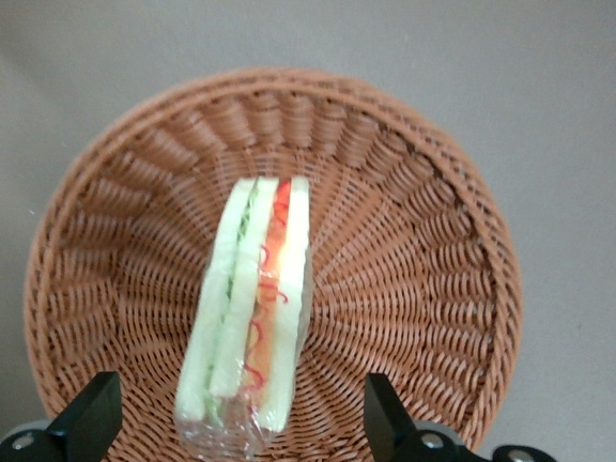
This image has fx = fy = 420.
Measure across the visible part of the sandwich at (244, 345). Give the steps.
Real size: about 15.4 cm
Edge pixels: (220, 460), (280, 180)
Size in pixels = sqrt((280 - 220)^2 + (460 - 180)^2) = 286 px
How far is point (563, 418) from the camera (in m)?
0.311
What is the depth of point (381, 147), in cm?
24.9
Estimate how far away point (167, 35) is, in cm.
27.9
